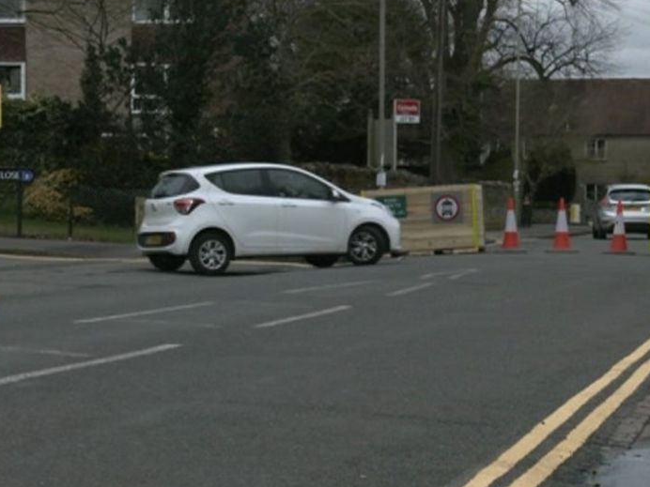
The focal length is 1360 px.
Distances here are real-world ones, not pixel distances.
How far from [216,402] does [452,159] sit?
42561 millimetres

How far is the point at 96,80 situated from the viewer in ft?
110

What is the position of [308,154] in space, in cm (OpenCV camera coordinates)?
(-60, -326, 4968)

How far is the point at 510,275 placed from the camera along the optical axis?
1970 centimetres

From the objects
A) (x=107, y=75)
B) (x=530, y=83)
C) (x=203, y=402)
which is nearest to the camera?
(x=203, y=402)

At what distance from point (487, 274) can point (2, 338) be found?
29.9 feet

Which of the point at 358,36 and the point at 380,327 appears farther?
the point at 358,36

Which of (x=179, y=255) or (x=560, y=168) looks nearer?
(x=179, y=255)

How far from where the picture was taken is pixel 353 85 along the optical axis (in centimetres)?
4461

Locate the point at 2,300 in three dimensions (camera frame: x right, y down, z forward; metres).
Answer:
(-3.86, 0.69, 16.47)

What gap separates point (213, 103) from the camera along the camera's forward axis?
34.4m

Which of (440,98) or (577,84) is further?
(577,84)

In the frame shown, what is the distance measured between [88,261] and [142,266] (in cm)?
161

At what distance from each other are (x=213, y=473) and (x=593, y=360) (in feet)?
17.1

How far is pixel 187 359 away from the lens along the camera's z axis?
11.2 meters

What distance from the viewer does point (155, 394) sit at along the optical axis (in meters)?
9.58

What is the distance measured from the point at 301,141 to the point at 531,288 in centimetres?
3020

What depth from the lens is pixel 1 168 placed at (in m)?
30.0

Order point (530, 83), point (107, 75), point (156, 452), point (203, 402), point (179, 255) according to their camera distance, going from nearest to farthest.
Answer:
point (156, 452), point (203, 402), point (179, 255), point (107, 75), point (530, 83)

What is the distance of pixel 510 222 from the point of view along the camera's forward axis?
2891 centimetres

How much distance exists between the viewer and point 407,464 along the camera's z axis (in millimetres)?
7600

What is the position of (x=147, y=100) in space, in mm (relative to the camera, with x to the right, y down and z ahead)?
(-4255, -3435, 32915)

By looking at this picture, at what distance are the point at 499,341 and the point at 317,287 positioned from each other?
201 inches
